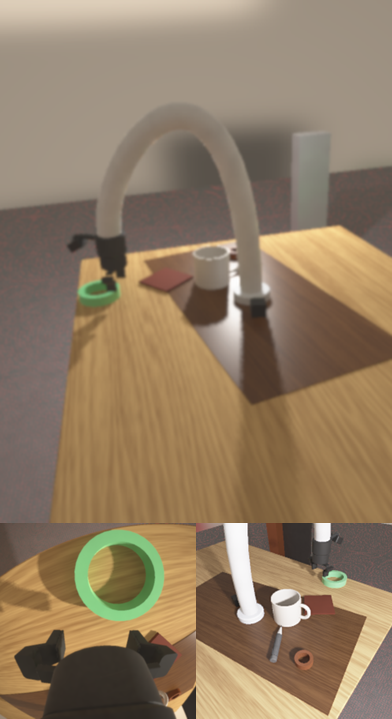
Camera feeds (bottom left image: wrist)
<question>Distance and direction, both horizontal and vertical, from the gripper's aim to the roll of tape at pixel (149,584)?
a. 6.6 centimeters left, 5.4 centimeters up
b. 6.6 centimeters right, 5.4 centimeters up
c. 6.6 centimeters left, 5.4 centimeters down
d. 6.6 centimeters right, 5.4 centimeters down</question>
<answer>b. 6.6 centimeters right, 5.4 centimeters up</answer>
<question>Teleop check — nudging the hand 2 centimeters forward, would it still be short of the roll of tape at pixel (149,584)?
a. No
b. Yes</question>
<answer>b. Yes</answer>
